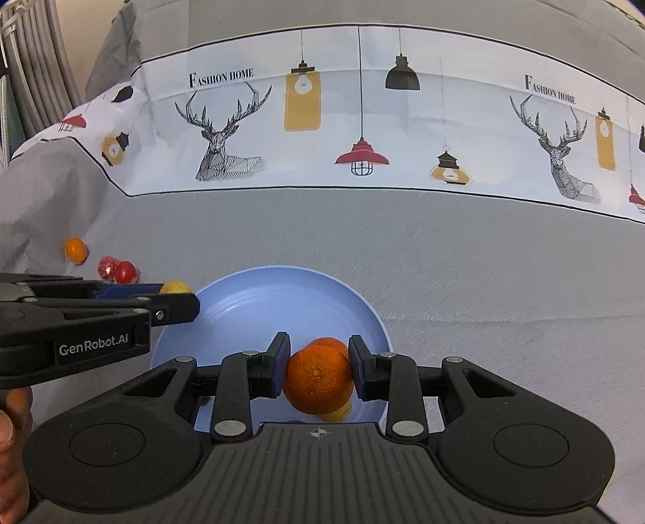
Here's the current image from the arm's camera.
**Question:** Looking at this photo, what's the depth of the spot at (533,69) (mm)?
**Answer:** 348

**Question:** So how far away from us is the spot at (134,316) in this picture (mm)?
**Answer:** 107

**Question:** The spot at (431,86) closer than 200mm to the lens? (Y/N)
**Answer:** N

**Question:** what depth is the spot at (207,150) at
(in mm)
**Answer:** 485

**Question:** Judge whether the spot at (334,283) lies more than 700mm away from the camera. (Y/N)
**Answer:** N

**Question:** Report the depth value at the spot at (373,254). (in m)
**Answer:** 0.321

